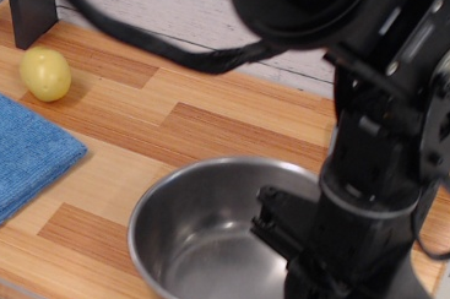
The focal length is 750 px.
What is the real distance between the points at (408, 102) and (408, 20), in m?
0.037
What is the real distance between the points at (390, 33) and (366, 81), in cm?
1.8
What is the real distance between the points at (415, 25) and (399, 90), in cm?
2.2
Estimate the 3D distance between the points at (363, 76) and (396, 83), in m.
0.015
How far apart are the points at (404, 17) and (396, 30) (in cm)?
0.4
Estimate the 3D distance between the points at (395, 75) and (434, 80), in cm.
2.3
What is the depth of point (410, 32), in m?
0.222
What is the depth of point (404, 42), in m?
0.223
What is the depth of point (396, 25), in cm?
22.5
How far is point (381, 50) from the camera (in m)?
0.227
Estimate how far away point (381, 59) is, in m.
0.226
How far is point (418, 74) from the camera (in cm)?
23.5
